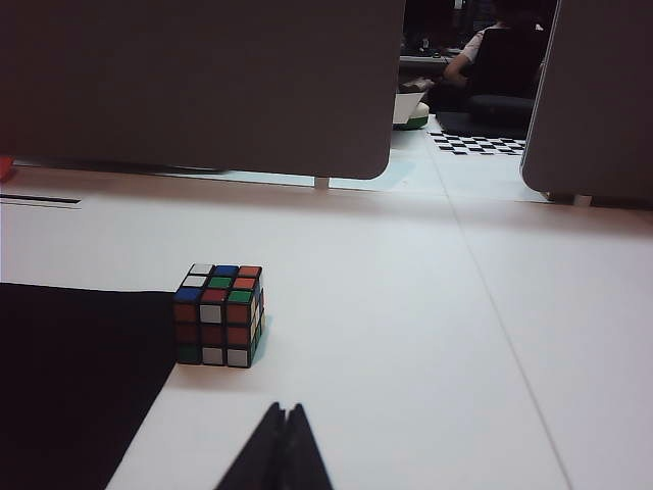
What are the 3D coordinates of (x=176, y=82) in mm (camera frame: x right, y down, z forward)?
(-223, -230, 666)

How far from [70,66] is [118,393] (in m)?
0.55

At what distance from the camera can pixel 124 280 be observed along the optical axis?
46.1 cm

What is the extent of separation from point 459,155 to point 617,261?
0.48 meters

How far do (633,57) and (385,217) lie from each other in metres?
0.39

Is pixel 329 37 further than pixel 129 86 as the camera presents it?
No

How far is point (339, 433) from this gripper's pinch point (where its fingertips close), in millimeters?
225

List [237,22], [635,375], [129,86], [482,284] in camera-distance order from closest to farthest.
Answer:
[635,375] → [482,284] → [237,22] → [129,86]

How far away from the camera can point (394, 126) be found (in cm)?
117.5

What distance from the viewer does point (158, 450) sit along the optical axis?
284 mm

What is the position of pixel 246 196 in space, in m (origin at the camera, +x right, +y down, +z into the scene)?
(-0.128, -0.070, 0.688)

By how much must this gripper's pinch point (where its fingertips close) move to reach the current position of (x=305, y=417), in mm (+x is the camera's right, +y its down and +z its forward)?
(-9, 77, 212)

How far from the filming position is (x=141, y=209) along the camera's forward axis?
2.045 feet

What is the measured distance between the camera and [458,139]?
3.641 ft

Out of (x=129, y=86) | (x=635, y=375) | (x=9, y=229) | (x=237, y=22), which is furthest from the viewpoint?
(x=129, y=86)

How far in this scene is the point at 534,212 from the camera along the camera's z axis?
2.255 feet

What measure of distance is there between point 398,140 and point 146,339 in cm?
82.7

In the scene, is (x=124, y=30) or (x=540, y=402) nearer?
(x=540, y=402)

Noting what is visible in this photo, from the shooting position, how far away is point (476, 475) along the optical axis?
280 mm

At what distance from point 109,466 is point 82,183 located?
54.5 cm

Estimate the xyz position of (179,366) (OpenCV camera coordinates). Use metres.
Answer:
(-0.116, 0.093, 0.351)

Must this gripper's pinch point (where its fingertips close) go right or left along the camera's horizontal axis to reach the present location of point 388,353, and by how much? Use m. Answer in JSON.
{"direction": "right", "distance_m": 0.054}

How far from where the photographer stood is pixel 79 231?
555mm

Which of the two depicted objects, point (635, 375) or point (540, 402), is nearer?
point (540, 402)

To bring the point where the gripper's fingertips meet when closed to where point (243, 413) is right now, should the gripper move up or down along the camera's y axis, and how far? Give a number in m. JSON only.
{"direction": "down", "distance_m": 0.077}

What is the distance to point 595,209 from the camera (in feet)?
2.34

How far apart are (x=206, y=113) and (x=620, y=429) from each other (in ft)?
2.03
